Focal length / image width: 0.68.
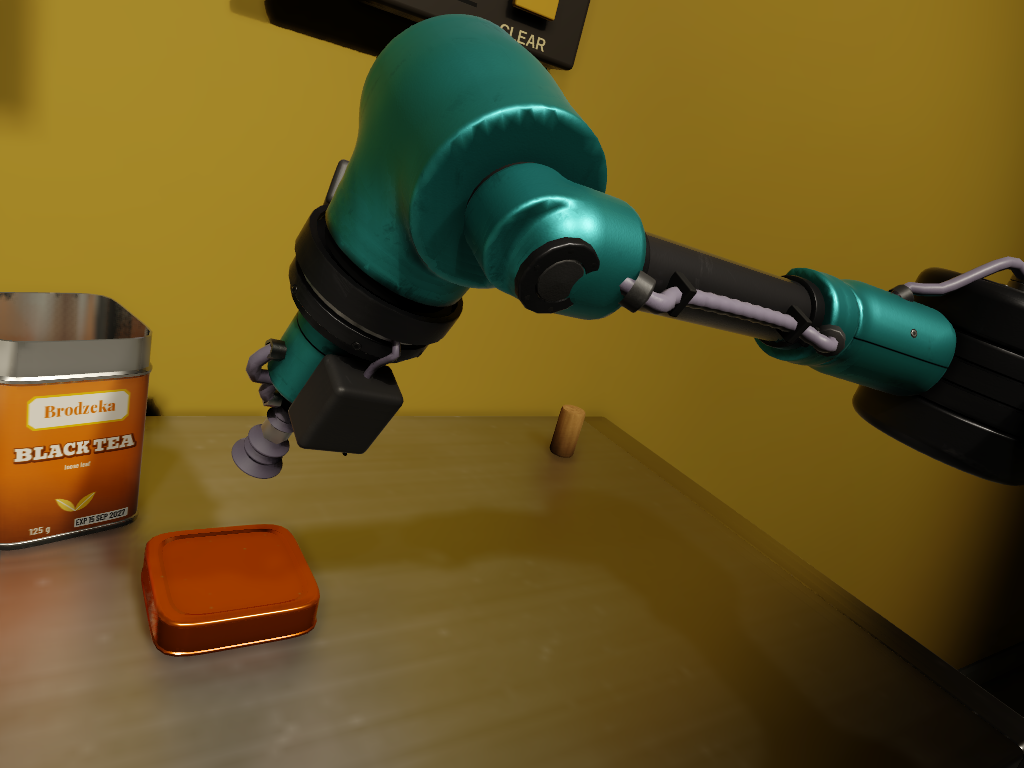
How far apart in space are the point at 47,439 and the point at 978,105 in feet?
3.549

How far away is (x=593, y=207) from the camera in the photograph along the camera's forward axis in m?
0.209

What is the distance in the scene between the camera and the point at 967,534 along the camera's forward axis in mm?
1545

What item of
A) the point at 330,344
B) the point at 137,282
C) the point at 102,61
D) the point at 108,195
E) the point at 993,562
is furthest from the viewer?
the point at 993,562

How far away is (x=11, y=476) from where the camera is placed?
1.129ft

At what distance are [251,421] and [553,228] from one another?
16.48 inches

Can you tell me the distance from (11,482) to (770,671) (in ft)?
1.403

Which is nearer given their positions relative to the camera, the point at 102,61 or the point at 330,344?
the point at 330,344

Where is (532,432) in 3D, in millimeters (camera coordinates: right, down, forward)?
(20, 47, 681)

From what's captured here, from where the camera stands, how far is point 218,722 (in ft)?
0.968

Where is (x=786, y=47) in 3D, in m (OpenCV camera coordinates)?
(0.275, -0.337, 0.704)

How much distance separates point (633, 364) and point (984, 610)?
165.7 centimetres

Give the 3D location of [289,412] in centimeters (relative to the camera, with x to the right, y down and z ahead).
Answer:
(-9.1, 1.2, 28.8)

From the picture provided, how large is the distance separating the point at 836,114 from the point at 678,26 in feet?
0.860

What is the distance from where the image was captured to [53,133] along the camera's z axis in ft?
1.408

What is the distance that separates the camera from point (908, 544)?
1395 millimetres

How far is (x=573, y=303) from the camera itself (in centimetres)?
21.7

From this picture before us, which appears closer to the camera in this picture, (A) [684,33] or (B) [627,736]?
(B) [627,736]

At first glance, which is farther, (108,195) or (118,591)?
(108,195)

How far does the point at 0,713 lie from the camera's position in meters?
0.274

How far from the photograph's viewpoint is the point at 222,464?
1.591ft

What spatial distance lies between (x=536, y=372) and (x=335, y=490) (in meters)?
0.277

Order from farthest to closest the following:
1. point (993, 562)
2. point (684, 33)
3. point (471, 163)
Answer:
point (993, 562) → point (684, 33) → point (471, 163)
